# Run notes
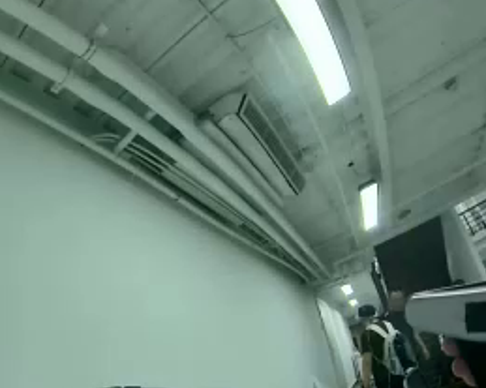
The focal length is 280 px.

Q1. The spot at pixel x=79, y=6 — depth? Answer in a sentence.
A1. The estimated depth of the spot at pixel x=79, y=6 from the camera is 4.1 feet.

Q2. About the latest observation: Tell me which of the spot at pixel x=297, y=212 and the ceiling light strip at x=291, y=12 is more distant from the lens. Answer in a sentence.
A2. Of the spot at pixel x=297, y=212 and the ceiling light strip at x=291, y=12, the one sitting further away is the spot at pixel x=297, y=212.

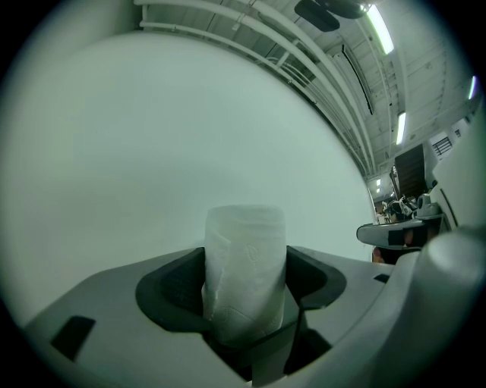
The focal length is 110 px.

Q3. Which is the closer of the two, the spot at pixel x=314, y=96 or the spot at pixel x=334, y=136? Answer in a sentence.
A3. Of the spot at pixel x=314, y=96 and the spot at pixel x=334, y=136, the one in front from the camera's view is the spot at pixel x=314, y=96.

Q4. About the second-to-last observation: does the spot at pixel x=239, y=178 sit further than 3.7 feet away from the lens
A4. yes

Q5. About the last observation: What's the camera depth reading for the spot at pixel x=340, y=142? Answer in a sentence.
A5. Looking through the camera, the spot at pixel x=340, y=142 is about 4.8 feet away.

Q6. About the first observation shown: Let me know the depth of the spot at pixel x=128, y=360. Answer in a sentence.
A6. Seen from the camera, the spot at pixel x=128, y=360 lies at a depth of 3.4 feet.

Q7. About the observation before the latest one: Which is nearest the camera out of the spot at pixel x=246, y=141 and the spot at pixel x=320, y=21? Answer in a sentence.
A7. Out of the spot at pixel x=246, y=141 and the spot at pixel x=320, y=21, closest to the camera is the spot at pixel x=320, y=21.

